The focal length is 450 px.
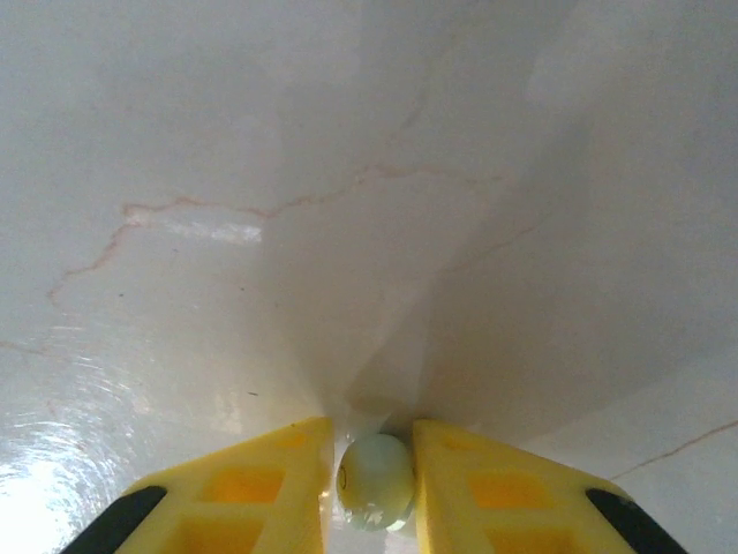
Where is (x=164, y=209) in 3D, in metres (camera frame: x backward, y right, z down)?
(-0.066, -0.030, -0.010)

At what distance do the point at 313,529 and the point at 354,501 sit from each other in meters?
0.019

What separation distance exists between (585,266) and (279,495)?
0.053 meters

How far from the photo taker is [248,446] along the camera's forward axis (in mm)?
76

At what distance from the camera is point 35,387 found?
0.316ft

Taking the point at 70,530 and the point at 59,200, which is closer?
the point at 59,200

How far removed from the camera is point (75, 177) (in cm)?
6.5

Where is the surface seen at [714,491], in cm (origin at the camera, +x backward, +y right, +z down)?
(-9.0, 7.0, 4.3)

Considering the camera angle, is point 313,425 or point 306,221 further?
point 313,425

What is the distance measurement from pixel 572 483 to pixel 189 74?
7.6 cm

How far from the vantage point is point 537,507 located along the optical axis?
6.1 centimetres

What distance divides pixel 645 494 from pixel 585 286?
59mm

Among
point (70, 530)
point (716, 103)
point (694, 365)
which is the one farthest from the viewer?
point (70, 530)

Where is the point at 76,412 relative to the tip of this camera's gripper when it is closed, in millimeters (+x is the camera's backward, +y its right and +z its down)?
(-6, -66, -3)

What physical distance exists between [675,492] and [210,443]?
0.099 metres

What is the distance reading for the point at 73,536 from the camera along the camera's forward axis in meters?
0.141

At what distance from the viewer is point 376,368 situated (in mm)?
81

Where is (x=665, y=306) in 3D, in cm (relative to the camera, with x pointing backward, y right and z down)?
(-6.6, 4.4, 0.5)

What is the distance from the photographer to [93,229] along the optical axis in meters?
0.070

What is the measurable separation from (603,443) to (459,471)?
3.6 cm

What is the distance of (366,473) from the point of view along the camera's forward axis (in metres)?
0.084

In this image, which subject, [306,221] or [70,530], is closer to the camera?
[306,221]

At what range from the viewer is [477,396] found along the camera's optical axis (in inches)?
3.23

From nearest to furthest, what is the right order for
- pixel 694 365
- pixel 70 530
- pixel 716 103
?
pixel 716 103 < pixel 694 365 < pixel 70 530

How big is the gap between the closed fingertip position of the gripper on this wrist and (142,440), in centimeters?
5.4

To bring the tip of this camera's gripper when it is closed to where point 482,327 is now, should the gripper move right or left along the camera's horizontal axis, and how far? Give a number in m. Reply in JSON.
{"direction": "right", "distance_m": 0.017}

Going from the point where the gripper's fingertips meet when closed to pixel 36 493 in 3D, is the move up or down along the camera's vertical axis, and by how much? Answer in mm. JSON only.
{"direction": "down", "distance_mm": 27}
